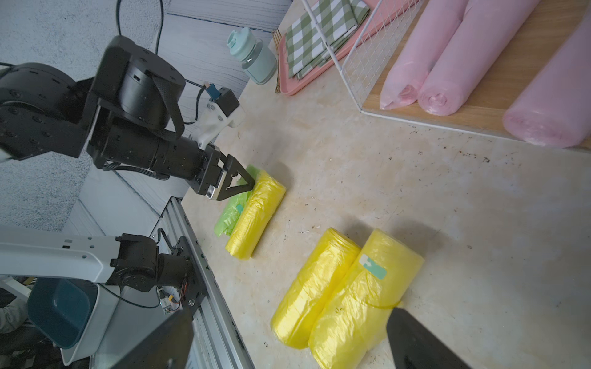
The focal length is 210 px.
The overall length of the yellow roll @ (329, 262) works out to 13.3 cm.
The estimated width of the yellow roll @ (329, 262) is 4.3 cm.
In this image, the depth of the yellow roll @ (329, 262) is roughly 22.9 cm.
